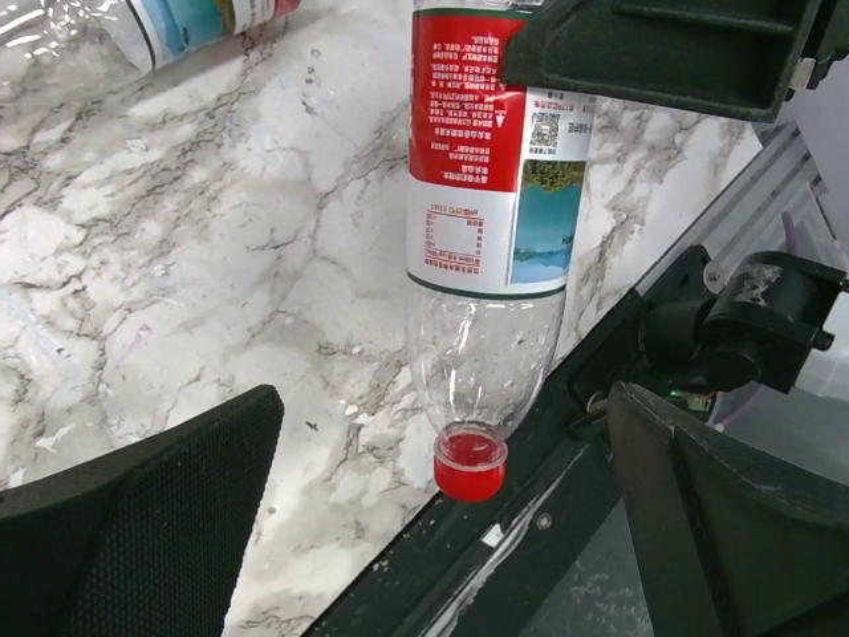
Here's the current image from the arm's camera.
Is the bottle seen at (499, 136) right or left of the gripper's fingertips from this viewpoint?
Right.

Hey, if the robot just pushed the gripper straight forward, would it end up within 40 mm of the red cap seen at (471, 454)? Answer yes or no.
No.

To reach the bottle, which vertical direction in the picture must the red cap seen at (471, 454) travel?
Up.

